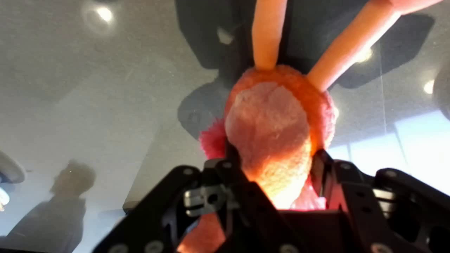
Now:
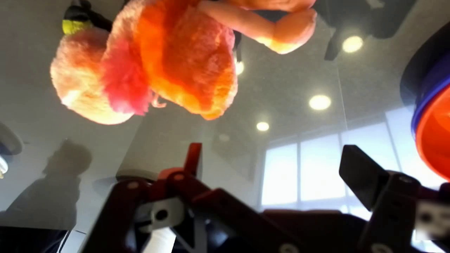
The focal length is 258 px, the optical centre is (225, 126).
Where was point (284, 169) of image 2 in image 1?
hidden
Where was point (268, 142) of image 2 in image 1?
hidden
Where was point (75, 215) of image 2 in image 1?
[79, 240]
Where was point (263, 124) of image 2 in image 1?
hidden
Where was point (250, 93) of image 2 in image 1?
hidden
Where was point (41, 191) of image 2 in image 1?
[44, 217]
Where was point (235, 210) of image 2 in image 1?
on the gripper
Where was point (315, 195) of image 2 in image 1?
hidden
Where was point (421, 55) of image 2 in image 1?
out of view
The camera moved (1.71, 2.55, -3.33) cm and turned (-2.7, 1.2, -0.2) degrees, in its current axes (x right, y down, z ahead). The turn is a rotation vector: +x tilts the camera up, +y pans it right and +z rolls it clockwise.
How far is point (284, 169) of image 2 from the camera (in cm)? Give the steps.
Match in image 1: hidden, so can't triangulate
Depth by eye: about 37.3 cm
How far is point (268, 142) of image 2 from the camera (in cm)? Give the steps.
Match in image 1: hidden, so can't triangulate
Depth by eye: about 32.9 cm
